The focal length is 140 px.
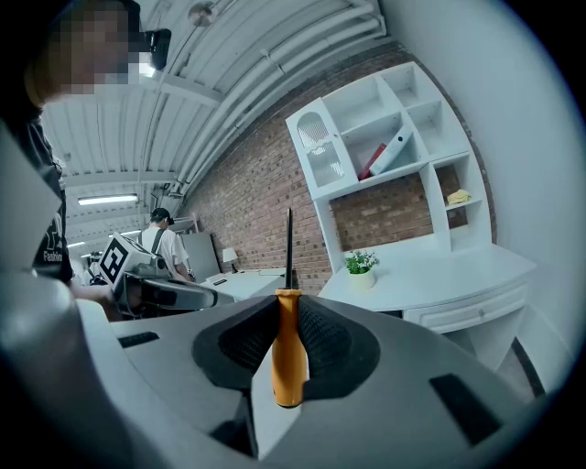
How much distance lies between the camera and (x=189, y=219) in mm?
2567

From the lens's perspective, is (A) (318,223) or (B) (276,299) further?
(A) (318,223)

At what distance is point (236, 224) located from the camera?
187.0cm

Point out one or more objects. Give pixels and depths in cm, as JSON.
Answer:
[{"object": "orange handle", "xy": [287, 357], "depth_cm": 8.6}]

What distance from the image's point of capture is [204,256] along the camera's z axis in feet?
6.927

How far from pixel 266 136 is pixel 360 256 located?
152.9 cm

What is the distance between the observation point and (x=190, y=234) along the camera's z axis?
2005mm

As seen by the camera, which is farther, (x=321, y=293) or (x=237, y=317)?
(x=321, y=293)

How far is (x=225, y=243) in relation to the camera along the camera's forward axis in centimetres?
211.1

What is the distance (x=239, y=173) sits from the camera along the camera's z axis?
1.699 meters

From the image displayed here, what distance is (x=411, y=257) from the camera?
651 mm

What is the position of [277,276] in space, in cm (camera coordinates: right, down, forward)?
(-10.7, 44.0, 125.5)

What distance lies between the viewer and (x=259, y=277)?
4.516ft

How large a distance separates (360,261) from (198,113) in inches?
94.01

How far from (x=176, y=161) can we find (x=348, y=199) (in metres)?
2.968

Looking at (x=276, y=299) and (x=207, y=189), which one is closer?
(x=276, y=299)

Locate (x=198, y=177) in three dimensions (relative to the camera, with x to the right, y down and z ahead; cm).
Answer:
(-178.6, -102.5, 232.9)

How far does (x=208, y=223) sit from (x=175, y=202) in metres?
1.671
